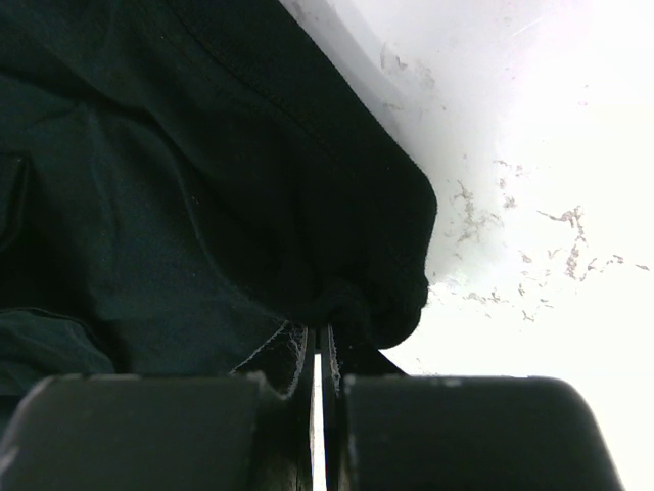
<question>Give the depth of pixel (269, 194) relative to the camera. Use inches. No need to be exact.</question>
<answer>5 in</answer>
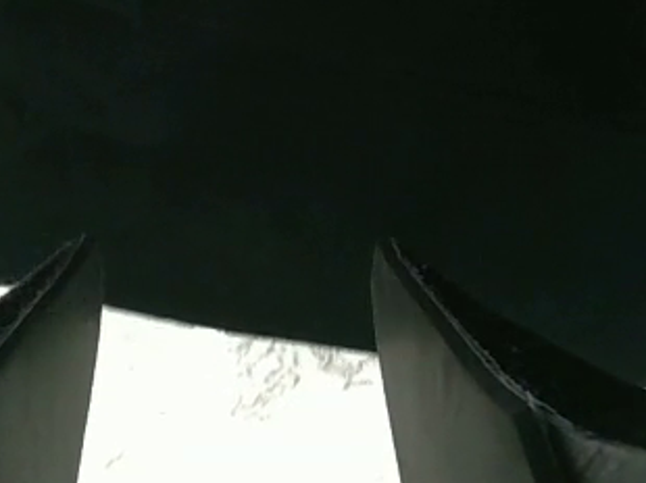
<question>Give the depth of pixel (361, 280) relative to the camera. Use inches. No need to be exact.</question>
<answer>7 in</answer>
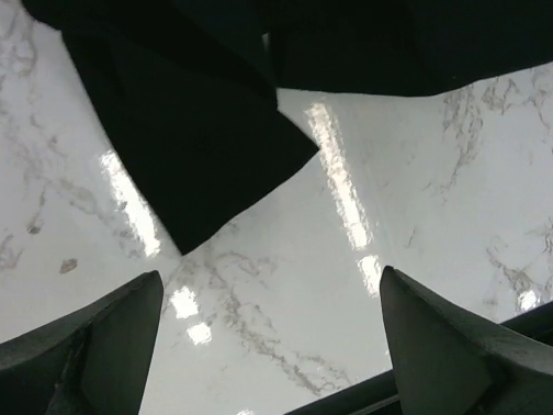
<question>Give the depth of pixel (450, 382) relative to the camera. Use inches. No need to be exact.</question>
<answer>3 in</answer>
